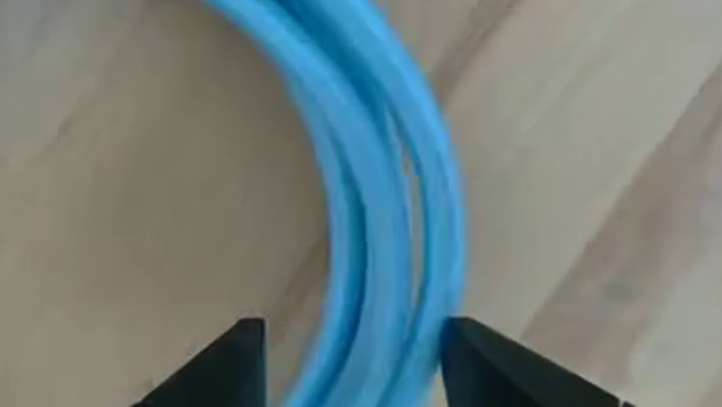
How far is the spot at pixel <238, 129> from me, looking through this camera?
4.7 inches.
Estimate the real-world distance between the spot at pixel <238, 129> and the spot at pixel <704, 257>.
4.0 inches.
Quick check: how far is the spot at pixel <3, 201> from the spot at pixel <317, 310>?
2.4 inches.
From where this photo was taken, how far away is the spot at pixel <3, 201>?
4.3 inches.
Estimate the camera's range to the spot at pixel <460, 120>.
5.1 inches.
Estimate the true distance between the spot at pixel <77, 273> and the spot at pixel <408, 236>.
2.3 inches.
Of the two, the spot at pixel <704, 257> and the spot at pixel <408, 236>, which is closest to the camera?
The spot at pixel <408, 236>.
